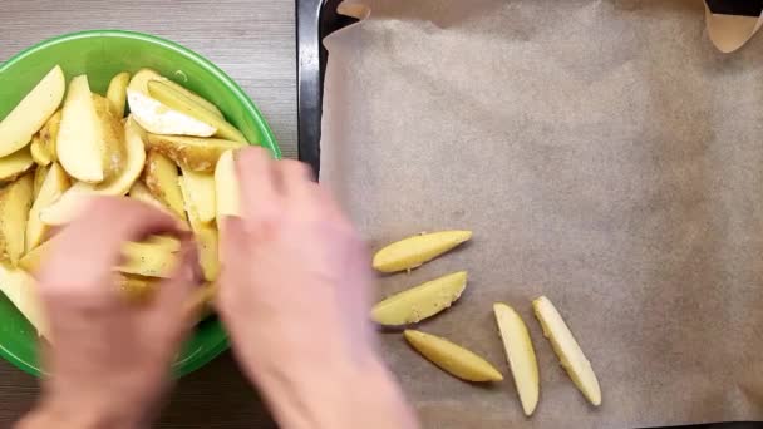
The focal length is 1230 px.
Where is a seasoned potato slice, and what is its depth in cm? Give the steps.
Pixel: (452, 358)
Opposite edges: (403, 334), (502, 379)
Apparent size = √((502 - 403)² + (379 - 334)²) = 109 px
True size ≈ 7.8 cm
Depth = focal length × true size / apparent size = 1230 × 7.8 / 109 = 88.0 cm
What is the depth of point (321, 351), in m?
0.64
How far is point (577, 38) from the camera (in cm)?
93.9
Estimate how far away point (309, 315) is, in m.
0.64
